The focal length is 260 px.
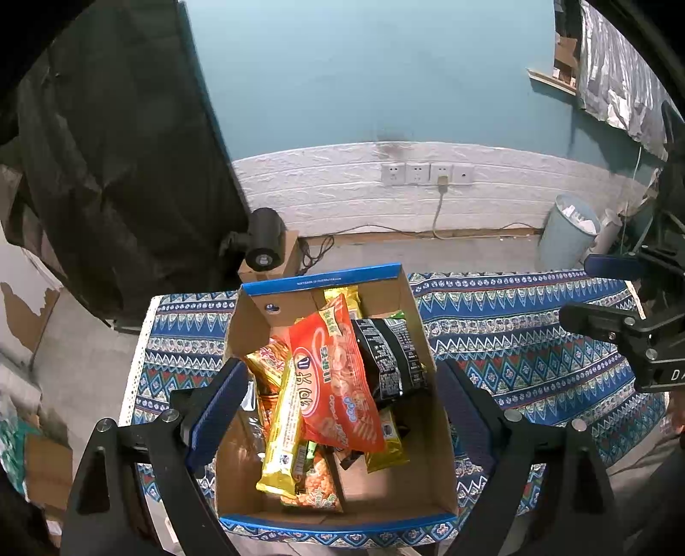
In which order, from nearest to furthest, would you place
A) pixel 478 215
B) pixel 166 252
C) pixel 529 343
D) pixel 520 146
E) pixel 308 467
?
pixel 308 467, pixel 529 343, pixel 166 252, pixel 520 146, pixel 478 215

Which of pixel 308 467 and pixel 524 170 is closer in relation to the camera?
pixel 308 467

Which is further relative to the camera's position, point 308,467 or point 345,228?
point 345,228

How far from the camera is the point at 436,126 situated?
692mm

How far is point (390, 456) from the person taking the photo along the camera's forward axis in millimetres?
219

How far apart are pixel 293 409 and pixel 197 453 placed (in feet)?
0.69

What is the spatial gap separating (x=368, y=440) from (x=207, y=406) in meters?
0.17

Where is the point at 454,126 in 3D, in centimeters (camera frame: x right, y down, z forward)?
(36.9, -52.5, 68.2)

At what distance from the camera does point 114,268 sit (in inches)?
18.85

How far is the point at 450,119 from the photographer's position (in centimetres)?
66.4

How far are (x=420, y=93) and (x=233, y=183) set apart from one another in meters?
0.69

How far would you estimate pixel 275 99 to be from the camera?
2.075ft

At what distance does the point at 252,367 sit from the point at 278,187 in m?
0.75

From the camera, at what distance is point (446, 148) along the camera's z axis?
74.8cm

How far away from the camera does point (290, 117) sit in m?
0.69

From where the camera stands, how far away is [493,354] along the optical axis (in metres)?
0.35

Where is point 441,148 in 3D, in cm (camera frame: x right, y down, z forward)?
(34.0, -46.9, 75.1)

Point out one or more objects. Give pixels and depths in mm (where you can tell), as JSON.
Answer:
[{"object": "blue-edged cardboard box", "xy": [435, 471], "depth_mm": 237}, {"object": "red chips bag", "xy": [336, 377], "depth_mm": 236}, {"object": "blue patterned tablecloth", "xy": [535, 338], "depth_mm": 361}, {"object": "small carton", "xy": [290, 256], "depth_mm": 934}, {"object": "black pack", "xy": [390, 355], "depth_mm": 249}, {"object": "black curtain", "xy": [120, 150]}]
